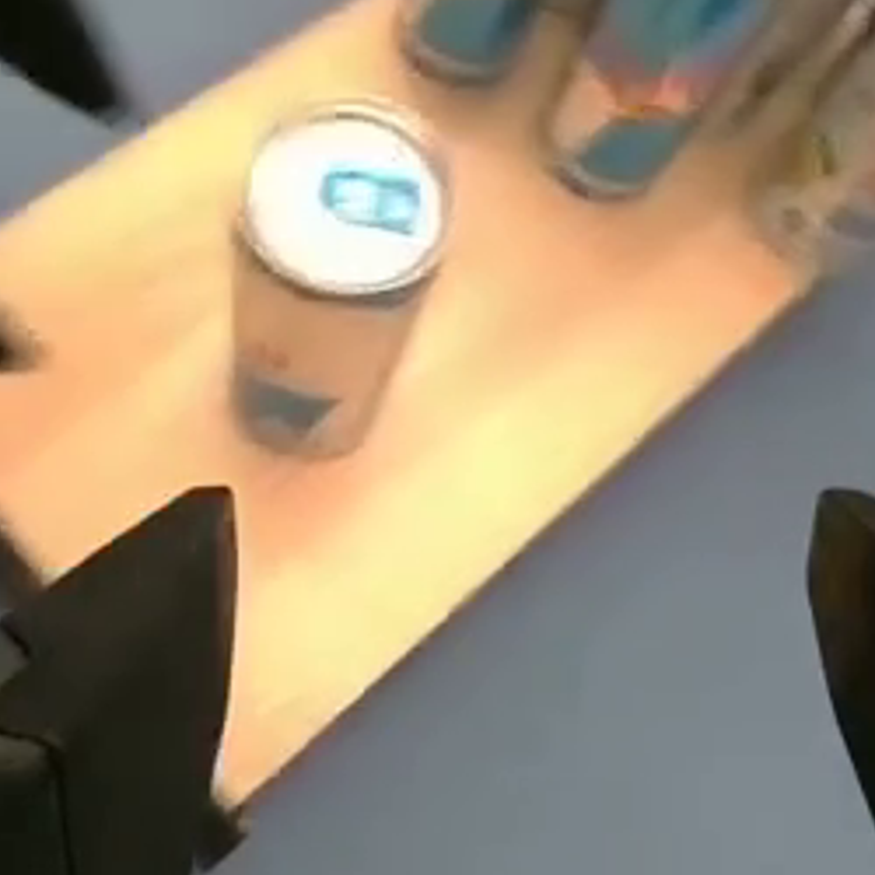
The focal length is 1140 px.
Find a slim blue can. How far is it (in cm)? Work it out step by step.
Pixel: (337, 274)
Edge pixels: (235, 271), (427, 285)
Apparent size = sqrt((427 - 235)**2 + (285 - 271)**2) = 193 px
Real size ~ 4.4 cm
Depth = focal length * real size / apparent size = 1140 * 4.4 / 193 = 26.0 cm
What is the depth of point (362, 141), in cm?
25.8
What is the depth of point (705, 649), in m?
0.403
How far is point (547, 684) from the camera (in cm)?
39.2
